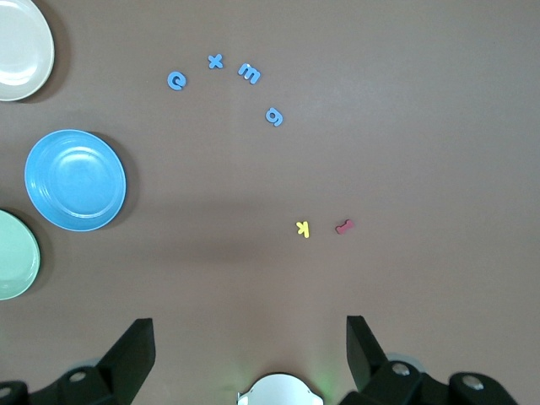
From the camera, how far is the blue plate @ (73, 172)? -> 63.9 cm
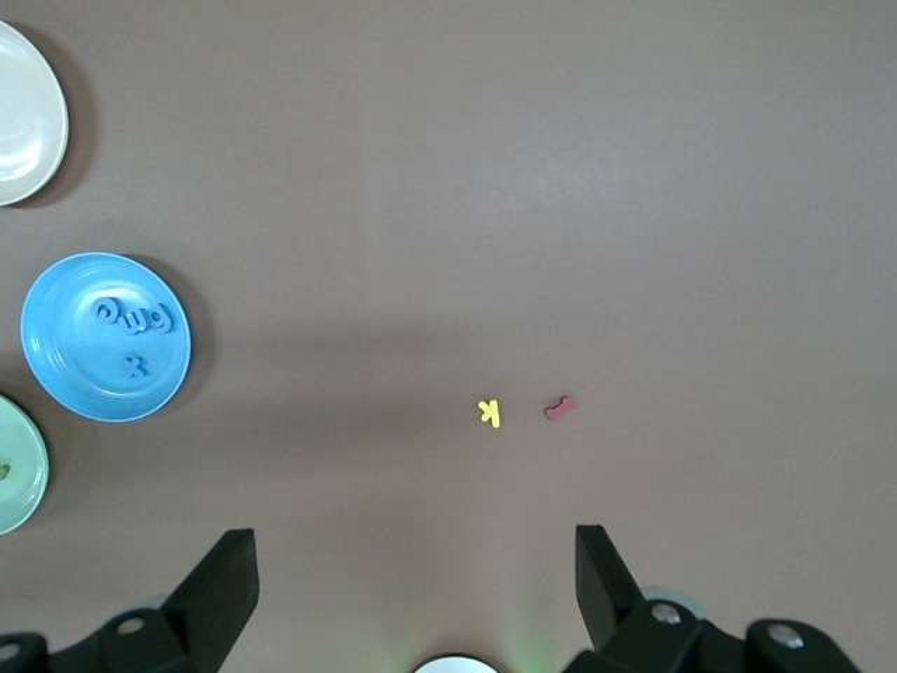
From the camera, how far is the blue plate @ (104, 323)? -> 63.3 cm
